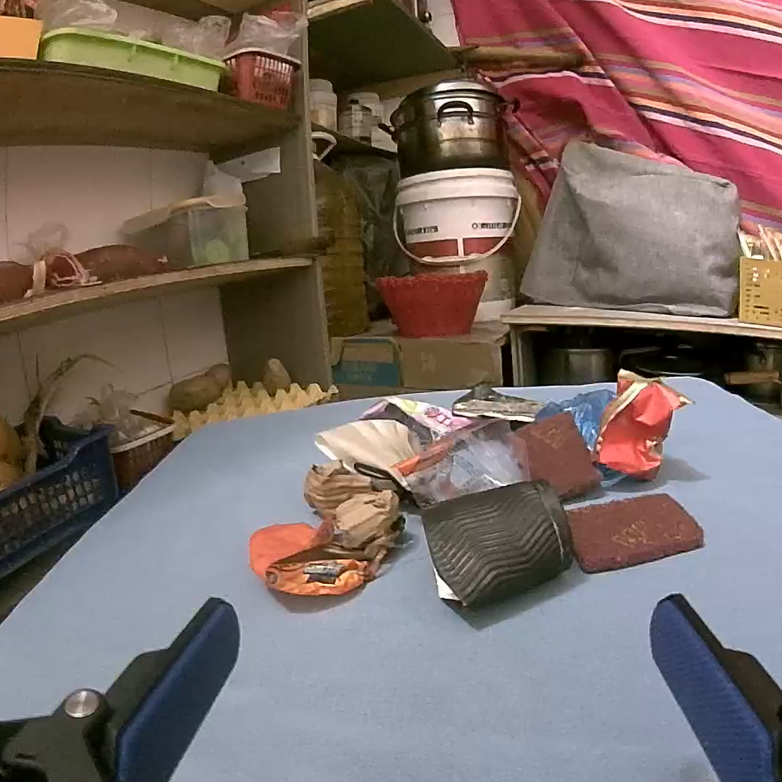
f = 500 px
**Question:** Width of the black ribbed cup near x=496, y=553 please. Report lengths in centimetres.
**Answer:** 7.5 cm.

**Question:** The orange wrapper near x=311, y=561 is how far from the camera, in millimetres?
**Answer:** 295 mm.

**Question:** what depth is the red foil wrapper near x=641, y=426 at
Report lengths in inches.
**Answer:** 14.4 in.

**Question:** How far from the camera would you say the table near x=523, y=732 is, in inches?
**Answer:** 7.3 in.

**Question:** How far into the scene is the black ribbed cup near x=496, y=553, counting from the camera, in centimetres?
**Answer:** 25.3 cm.

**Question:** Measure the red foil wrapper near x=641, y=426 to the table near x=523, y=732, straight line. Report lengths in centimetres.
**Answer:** 25.7 cm.

